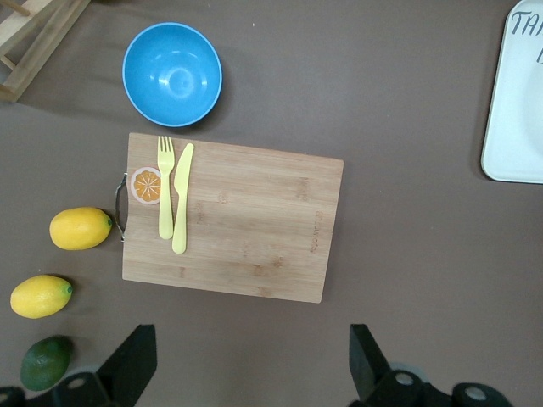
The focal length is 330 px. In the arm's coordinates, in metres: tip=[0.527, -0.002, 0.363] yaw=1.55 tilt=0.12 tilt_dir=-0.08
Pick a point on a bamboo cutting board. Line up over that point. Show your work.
Bamboo cutting board: at (260, 205)
Where the gripper would land: (268, 199)
Offset right in the image ≈ -0.013 m
Offset up in the image ≈ -0.008 m
Image right, in the arm's axes = (cos(yaw), sin(yaw)) = (cos(1.55), sin(1.55)) = (0.021, 1.000)
Image up, in the arm's axes = (-sin(yaw), cos(yaw)) = (-1.000, 0.021)
Move = offset right · image right + offset up · image up = -0.013 · (0.021, 1.000) + (-0.008) · (-1.000, 0.021) = (0.008, -0.013) m
Goal = tip + move = (0.527, -0.002) + (0.008, -0.013) = (0.535, -0.015) m
Distance to move = √(0.008² + (-0.013)²) = 0.015 m
Lined up already (within 0.02 m)? 0.015 < 0.02, so yes
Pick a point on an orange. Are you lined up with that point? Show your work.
Orange: at (146, 178)
Where the gripper would land: (268, 199)
Offset right in the image ≈ -0.187 m
Offset up in the image ≈ 0.038 m
Image right, in the arm's axes = (cos(yaw), sin(yaw)) = (cos(1.55), sin(1.55)) = (0.021, 1.000)
Image up, in the arm's axes = (-sin(yaw), cos(yaw)) = (-1.000, 0.021)
Move = offset right · image right + offset up · image up = -0.187 · (0.021, 1.000) + 0.038 · (-1.000, 0.021) = (-0.042, -0.186) m
Goal = tip + move = (0.527, -0.002) + (-0.042, -0.186) = (0.485, -0.188) m
Distance to move = √((-0.042)² + (-0.186)²) = 0.191 m
Lined up (within 0.02 m)? 0.191 ≥ 0.02, so no
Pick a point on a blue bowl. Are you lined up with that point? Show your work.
Blue bowl: at (172, 72)
Where the gripper would land: (268, 199)
Offset right in the image ≈ -0.137 m
Offset up in the image ≈ 0.192 m
Image right, in the arm's axes = (cos(yaw), sin(yaw)) = (cos(1.55), sin(1.55)) = (0.021, 1.000)
Image up, in the arm's axes = (-sin(yaw), cos(yaw)) = (-1.000, 0.021)
Move = offset right · image right + offset up · image up = -0.137 · (0.021, 1.000) + 0.192 · (-1.000, 0.021) = (-0.195, -0.133) m
Goal = tip + move = (0.527, -0.002) + (-0.195, -0.133) = (0.332, -0.135) m
Distance to move = √((-0.195)² + (-0.133)²) = 0.236 m
Lined up (within 0.02 m)? 0.236 ≥ 0.02, so no
